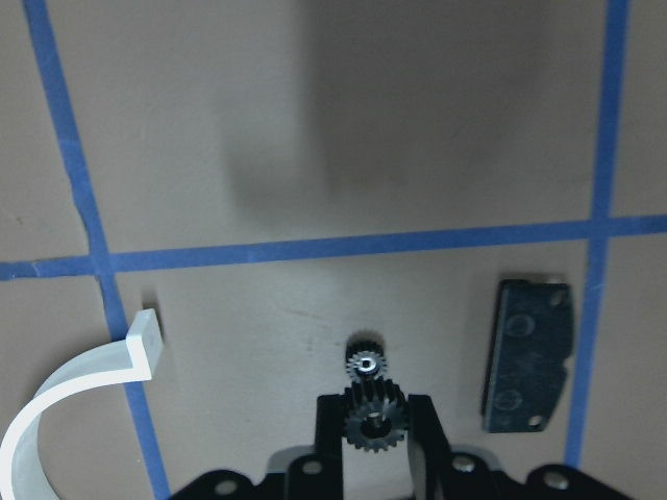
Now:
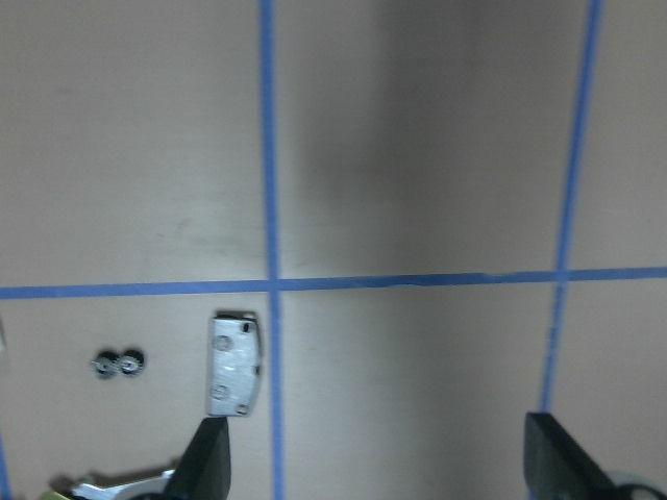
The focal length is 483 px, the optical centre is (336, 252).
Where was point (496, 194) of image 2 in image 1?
out of view
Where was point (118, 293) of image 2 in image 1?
[346, 252]
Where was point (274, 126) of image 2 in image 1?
out of view
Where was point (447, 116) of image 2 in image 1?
out of view
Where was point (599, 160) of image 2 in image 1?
out of view
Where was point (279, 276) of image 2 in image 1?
[611, 213]
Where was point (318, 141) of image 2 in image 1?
out of view
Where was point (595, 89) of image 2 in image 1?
out of view
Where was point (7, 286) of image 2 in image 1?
[168, 251]
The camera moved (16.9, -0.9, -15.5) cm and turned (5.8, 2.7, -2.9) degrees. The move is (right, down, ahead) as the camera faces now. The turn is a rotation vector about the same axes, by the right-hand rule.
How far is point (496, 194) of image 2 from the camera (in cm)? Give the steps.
Same point in image 1: out of view, so can't triangulate
Depth by eye: about 38.9 cm
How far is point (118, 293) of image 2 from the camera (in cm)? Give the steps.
Same point in image 1: (346, 252)
Lens distortion: small
Corrected for the turn = (346, 252) rotated by (-5.8, -2.7, 2.9) degrees = (322, 301)
Shift in x = 322 - 118 = 204 px
Pixels from centre = 322 - 336 = -14 px
Depth = (focal length * move right - pixels from centre * move ahead) / shift = (483 * 16.9 - (-14) * (-15.5)) / 204 = (8162.7 - 217) / 204 = 7945.7 / 204 = 38.9 cm
